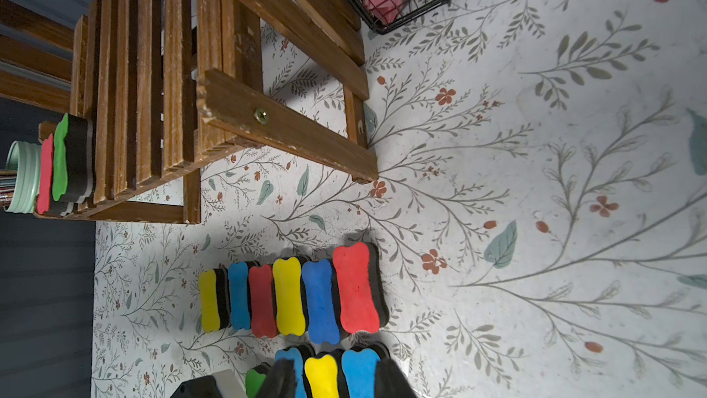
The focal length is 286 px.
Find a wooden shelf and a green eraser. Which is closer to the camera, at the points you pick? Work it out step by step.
Wooden shelf: at (153, 93), depth ≈ 20.9 cm
Green eraser: at (60, 155), depth ≈ 25.3 cm
Comparison: 20.9 < 25.3
Closer to the camera: wooden shelf
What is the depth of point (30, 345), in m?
0.566
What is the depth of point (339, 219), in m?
0.289
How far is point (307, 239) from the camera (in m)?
0.310
